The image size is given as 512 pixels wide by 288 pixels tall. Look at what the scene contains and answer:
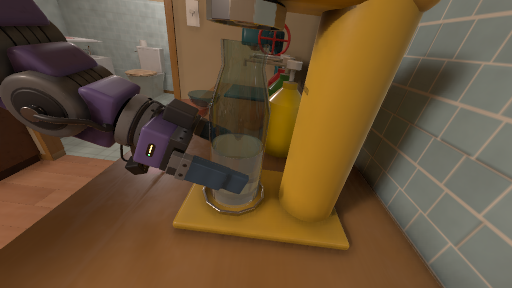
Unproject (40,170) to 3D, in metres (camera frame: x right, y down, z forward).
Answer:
(-1.758, 0.216, 1.465)

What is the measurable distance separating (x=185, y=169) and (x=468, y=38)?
0.396 meters

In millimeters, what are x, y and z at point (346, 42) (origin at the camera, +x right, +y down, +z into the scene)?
(82, -92, 163)

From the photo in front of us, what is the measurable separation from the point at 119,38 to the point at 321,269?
4455 millimetres

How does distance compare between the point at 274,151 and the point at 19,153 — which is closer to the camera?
the point at 274,151

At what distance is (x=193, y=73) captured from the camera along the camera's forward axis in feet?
3.780

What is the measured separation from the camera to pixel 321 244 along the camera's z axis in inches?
9.75

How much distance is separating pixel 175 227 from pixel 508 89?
1.383 ft

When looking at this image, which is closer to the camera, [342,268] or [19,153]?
[342,268]

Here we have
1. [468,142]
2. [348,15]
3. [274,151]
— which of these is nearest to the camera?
[348,15]

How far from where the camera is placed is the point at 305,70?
1.102 meters

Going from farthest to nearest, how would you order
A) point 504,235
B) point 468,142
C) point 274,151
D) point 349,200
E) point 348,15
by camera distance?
1. point 274,151
2. point 349,200
3. point 468,142
4. point 504,235
5. point 348,15

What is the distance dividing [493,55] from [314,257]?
0.322 meters

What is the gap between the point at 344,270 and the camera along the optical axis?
0.231 metres

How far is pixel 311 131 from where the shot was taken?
8.39 inches

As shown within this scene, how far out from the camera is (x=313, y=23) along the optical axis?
0.985 metres

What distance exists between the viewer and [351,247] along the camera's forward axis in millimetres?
259

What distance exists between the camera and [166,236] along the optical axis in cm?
24.3

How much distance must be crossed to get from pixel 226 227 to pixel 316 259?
0.418ft

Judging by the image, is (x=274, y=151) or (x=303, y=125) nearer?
(x=303, y=125)

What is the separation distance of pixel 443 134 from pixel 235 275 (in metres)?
0.334

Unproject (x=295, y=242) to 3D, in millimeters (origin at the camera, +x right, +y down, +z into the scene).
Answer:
(55, 136, 248)

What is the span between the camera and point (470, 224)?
8.18 inches
